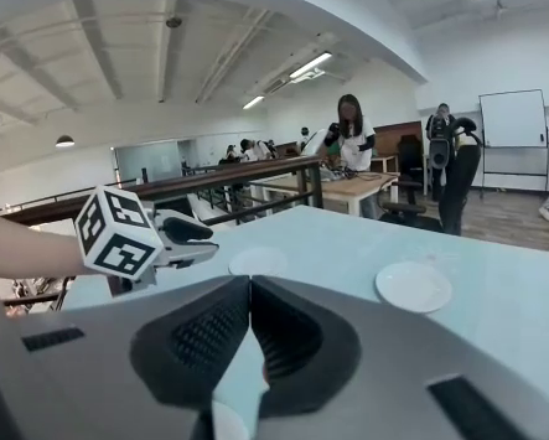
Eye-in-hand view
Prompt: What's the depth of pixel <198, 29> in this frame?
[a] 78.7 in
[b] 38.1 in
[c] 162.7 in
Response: a

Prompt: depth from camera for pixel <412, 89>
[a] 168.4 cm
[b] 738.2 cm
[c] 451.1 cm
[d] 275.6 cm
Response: d

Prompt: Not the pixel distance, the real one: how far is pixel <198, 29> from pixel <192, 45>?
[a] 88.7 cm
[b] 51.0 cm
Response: b

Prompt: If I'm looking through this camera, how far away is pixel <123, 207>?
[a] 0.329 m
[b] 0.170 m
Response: b

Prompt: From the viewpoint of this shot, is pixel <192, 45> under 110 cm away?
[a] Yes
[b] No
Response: b

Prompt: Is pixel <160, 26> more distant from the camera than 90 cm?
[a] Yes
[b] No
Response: a

